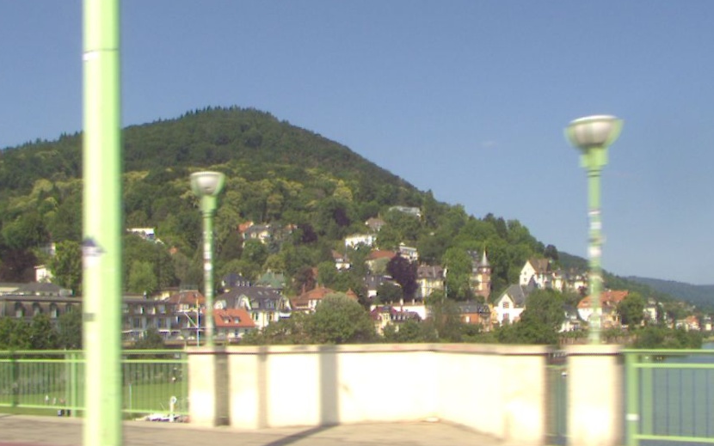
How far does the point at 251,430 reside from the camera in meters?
11.0

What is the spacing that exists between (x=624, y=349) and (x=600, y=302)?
0.56 meters

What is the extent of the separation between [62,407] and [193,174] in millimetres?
4511

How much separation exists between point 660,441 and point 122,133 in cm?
621

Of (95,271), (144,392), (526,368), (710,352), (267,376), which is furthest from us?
(144,392)

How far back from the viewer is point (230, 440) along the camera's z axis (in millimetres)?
10058

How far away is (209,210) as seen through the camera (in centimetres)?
1209

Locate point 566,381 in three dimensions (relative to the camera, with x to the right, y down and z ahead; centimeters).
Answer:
(233, 170, 947)

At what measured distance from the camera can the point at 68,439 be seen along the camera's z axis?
402 inches

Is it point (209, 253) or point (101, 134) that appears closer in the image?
point (101, 134)

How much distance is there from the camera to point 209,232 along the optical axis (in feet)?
39.6

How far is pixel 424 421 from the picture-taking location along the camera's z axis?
11.9 meters

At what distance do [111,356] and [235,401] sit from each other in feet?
16.4

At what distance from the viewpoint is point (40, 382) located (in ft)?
45.2

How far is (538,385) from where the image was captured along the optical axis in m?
9.40

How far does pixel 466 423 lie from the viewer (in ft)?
35.8

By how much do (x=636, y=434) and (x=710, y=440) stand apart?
72cm

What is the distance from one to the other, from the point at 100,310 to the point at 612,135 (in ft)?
19.1

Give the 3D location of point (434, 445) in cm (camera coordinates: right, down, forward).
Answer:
(89, 244, 953)

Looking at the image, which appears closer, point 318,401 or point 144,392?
point 318,401

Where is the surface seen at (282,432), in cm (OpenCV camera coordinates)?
(-97, 261, 1070)

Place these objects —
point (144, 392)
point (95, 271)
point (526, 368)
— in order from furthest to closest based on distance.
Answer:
point (144, 392)
point (526, 368)
point (95, 271)

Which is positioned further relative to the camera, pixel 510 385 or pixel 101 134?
pixel 510 385
